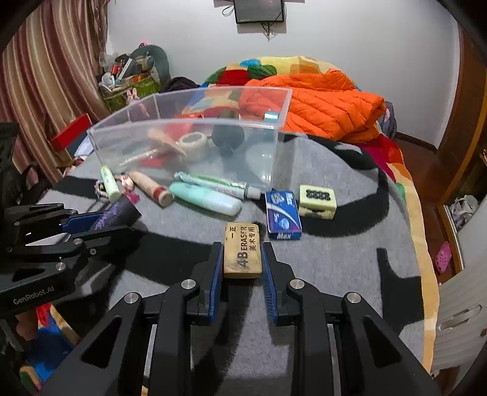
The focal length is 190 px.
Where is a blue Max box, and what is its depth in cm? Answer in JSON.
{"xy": [283, 217], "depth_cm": 15.1}
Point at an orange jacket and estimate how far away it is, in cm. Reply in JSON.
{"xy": [327, 106], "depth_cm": 40.5}
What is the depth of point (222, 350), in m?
0.08
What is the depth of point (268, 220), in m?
0.15
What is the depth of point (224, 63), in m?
1.40
